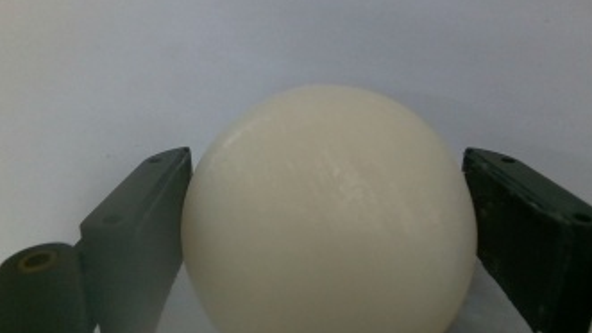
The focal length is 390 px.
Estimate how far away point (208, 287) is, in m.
0.075
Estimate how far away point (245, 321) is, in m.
0.073
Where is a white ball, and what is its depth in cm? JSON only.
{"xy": [328, 219], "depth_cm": 7.1}
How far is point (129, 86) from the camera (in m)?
0.140
